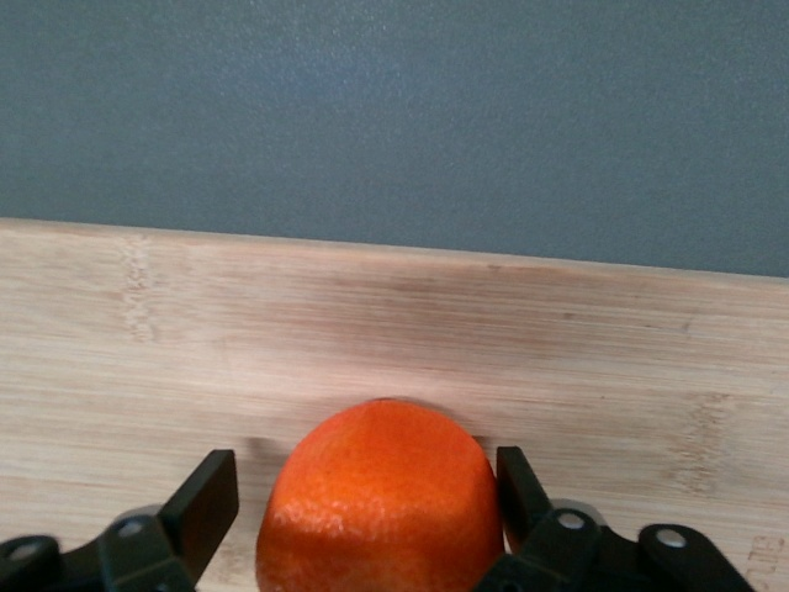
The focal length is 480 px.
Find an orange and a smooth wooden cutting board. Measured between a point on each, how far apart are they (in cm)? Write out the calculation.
Orange: pixel (385, 506), depth ~ 11.5 cm
Smooth wooden cutting board: pixel (157, 348), depth ~ 15.7 cm
Gap across the image ~ 8.4 cm
Depth gap = 15.7 - 11.5 = 4.2 cm
Total distance = sqrt(gap across the image**2 + depth gap**2) = sqrt(8.4**2 + 4.2**2) = 9.4 cm
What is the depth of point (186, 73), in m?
0.146
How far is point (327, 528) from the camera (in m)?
0.114
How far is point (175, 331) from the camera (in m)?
0.155
